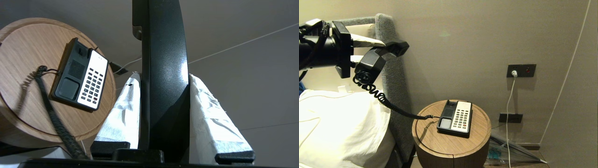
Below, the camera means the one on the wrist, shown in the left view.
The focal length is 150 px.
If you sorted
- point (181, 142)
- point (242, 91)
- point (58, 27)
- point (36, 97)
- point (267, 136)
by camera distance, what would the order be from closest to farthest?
point (181, 142)
point (36, 97)
point (58, 27)
point (267, 136)
point (242, 91)

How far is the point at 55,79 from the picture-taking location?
1.453 feet

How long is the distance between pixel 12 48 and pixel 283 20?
116.3 cm

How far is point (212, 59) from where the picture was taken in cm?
103.1

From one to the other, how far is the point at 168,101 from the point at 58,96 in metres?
0.411

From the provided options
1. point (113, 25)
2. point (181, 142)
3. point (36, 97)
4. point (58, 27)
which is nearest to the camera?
point (181, 142)

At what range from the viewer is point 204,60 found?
3.467ft

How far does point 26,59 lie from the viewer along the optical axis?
15.49 inches

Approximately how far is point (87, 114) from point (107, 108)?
3.92 inches

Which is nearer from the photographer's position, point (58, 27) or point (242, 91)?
point (58, 27)

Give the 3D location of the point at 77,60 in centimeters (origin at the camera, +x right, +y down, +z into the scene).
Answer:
(-23.0, -8.5, 48.0)

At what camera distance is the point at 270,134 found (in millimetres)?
760

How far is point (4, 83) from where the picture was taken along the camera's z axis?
1.119 feet

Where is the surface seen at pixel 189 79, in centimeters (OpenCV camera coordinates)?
(2.7, -0.5, 10.6)

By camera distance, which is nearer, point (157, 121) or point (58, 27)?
point (157, 121)

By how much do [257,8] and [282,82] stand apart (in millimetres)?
410

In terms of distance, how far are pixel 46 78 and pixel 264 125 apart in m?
0.985

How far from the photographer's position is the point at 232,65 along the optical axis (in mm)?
948

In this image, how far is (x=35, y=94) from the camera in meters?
0.388

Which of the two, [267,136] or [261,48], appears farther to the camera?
[261,48]

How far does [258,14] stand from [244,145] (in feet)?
3.006

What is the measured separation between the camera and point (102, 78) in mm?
552

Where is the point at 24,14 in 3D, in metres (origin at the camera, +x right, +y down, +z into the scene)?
(-0.471, -0.272, 0.557)
